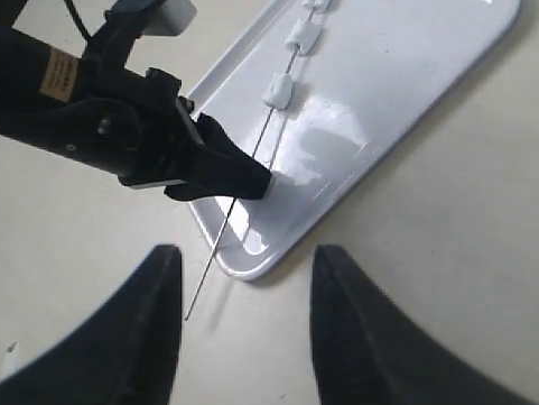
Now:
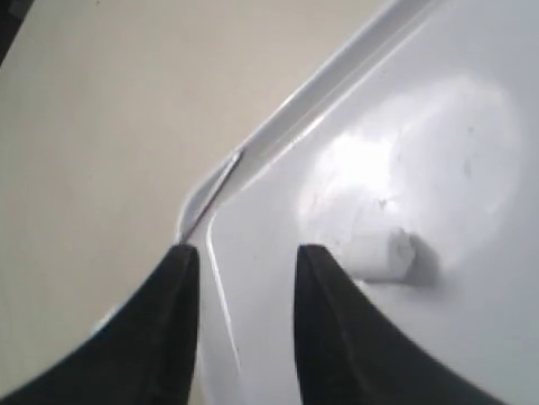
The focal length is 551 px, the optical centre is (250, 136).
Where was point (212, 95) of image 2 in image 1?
[176, 71]
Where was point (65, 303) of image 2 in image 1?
[66, 227]
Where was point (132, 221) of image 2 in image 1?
hidden
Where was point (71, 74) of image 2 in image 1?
hidden
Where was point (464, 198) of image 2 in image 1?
[323, 68]
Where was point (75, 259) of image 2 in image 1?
[71, 199]
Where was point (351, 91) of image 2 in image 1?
[265, 43]
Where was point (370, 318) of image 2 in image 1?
on the gripper
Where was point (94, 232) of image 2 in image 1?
[87, 177]
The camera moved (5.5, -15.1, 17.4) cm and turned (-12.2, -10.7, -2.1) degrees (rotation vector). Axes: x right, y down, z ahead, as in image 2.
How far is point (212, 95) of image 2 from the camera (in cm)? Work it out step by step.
Same point in image 1: (176, 71)
Lens distortion: small
Without the rotation = (176, 71) rotated by (12.2, 10.7, 2.1) degrees = (283, -53)
Disparity in y = -53 - 95 = -148 px
Pixels from centre = -53 - 136 = -189 px
Depth = (focal length * move down - pixels from centre * move ahead) / disparity = (551 * (-15.1) - (-189) * 17.4) / (-148) = (-8320.1 - (-3288.6)) / (-148) = -5031.5 / (-148) = 34.0 cm
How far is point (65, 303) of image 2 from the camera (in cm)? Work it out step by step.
Same point in image 1: (66, 227)
Lens distortion: small
Without the rotation = (66, 227) rotated by (12.2, 10.7, 2.1) degrees = (176, 103)
Disparity in y = 103 - 303 = -200 px
Pixels from centre = 103 - 136 = -33 px
Depth = (focal length * move down - pixels from centre * move ahead) / disparity = (551 * (-15.1) - (-33) * 17.4) / (-200) = (-8320.1 - (-574.2)) / (-200) = -7745.9 / (-200) = 38.7 cm
